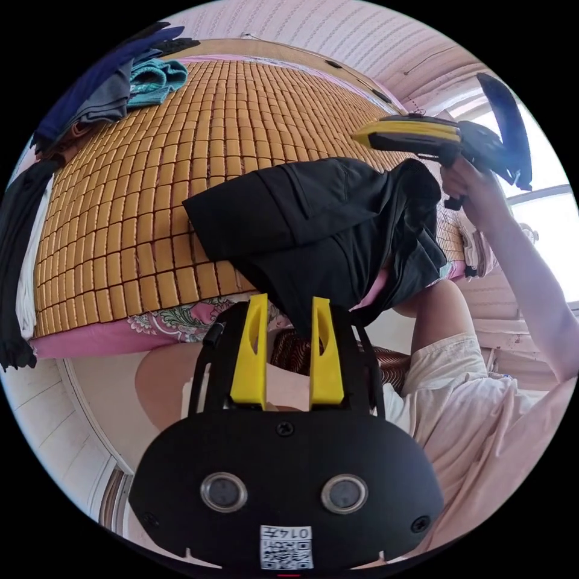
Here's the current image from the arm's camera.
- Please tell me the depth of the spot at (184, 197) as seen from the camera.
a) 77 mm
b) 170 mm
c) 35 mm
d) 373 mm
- b
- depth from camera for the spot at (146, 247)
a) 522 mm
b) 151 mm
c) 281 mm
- b
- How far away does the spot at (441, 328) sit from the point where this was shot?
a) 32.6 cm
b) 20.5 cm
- a
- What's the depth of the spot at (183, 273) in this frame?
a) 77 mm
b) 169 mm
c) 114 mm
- b
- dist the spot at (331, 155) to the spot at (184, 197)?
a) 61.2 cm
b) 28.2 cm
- b
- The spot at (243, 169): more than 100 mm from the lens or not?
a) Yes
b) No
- a
